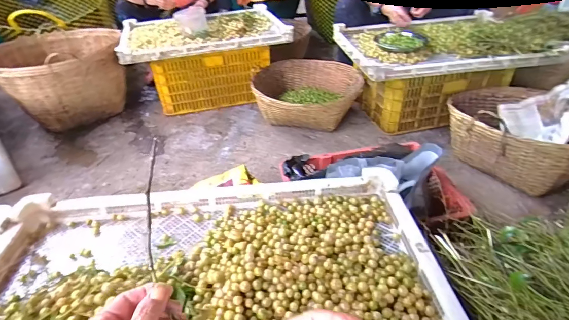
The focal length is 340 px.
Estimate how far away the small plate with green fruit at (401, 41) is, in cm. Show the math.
Edge pixels: (374, 41), (428, 41)
Physical span ≈ 22.7 cm
Apparent span = 428 − 374 = 54 px
Depth = focal length × physical span / apparent span = 340 × 22.7 / 54 = 142.9 cm
